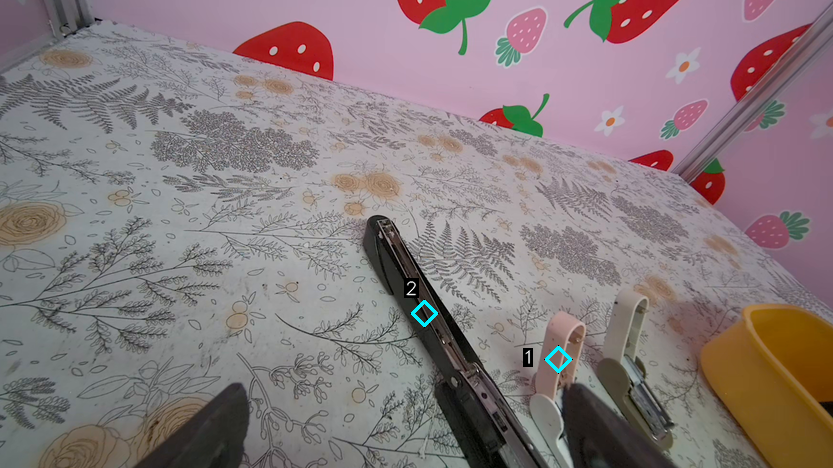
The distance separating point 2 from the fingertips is 14.3 cm.
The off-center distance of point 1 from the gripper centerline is 10.2 cm right.
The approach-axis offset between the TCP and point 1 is 8.9 cm.
